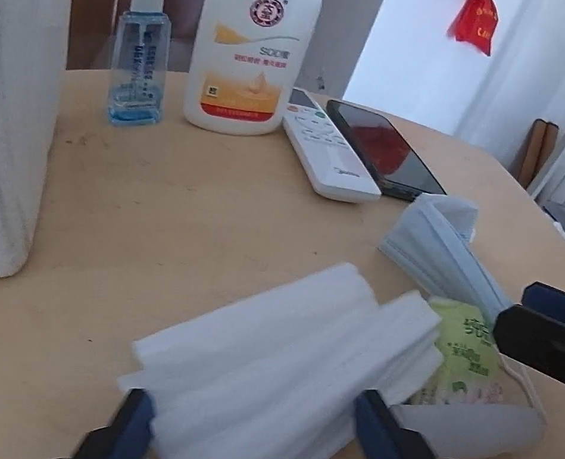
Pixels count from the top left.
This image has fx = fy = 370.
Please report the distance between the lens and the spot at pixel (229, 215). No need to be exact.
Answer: 20 centimeters.
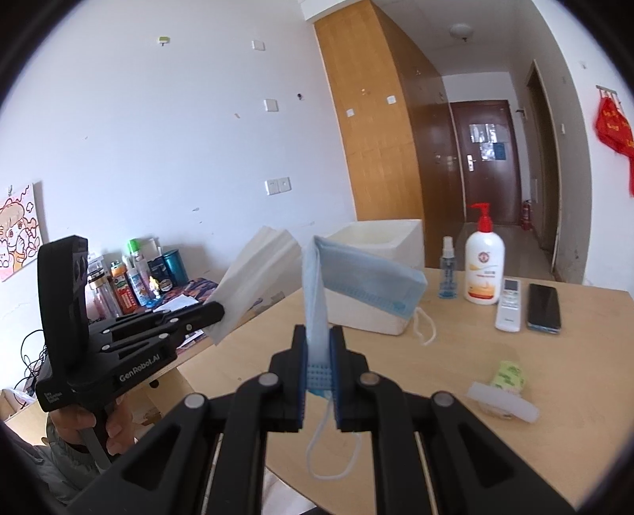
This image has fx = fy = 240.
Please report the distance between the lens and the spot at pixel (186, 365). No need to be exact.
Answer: 42 centimeters.
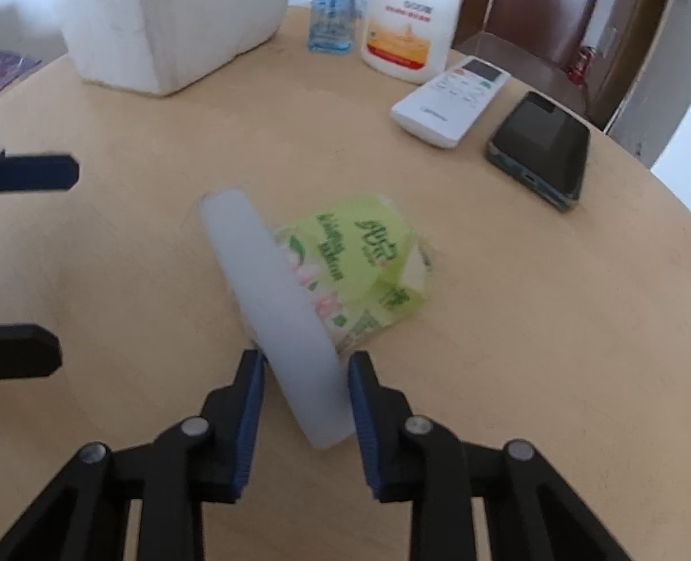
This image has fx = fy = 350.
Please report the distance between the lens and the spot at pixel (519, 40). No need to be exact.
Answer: 268 centimeters.
